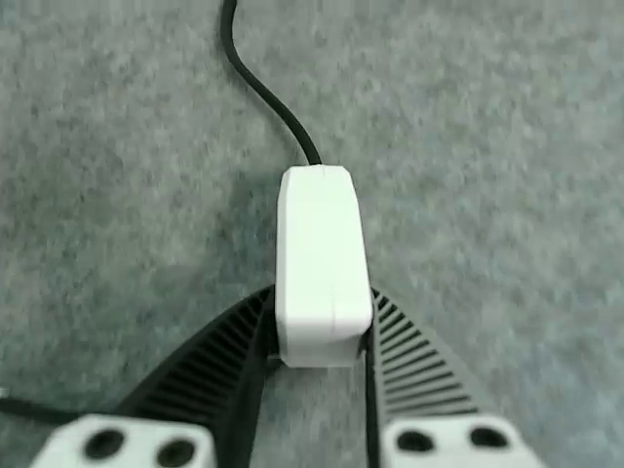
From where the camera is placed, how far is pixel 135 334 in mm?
166

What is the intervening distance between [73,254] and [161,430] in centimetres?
12.3

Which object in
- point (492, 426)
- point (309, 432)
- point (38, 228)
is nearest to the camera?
point (492, 426)

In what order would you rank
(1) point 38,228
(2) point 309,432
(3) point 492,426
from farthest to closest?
1. (1) point 38,228
2. (2) point 309,432
3. (3) point 492,426

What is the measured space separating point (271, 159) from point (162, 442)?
0.117 m

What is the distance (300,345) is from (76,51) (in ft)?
0.534

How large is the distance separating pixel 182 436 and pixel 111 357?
106mm

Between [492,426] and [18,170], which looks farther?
[18,170]

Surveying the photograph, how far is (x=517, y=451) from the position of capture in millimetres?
73

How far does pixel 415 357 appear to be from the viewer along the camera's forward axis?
0.099 meters

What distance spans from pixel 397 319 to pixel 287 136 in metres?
0.089

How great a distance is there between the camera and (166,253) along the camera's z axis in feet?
0.555

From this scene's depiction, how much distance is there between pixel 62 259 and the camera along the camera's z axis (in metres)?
0.175

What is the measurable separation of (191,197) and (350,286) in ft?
0.277

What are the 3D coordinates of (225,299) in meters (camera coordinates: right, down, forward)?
(-0.032, 0.024, 0.163)

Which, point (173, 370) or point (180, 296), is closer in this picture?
point (173, 370)

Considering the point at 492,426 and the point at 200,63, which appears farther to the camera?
the point at 200,63

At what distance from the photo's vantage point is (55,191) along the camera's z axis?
7.08 inches

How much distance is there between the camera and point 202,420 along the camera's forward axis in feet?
0.275

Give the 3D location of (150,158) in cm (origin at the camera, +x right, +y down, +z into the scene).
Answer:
(-6.5, -3.0, 17.7)

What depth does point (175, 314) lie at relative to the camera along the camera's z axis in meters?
0.165

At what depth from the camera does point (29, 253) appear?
17.7cm

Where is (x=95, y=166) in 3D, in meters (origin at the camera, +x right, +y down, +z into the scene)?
(-0.088, -0.028, 0.180)
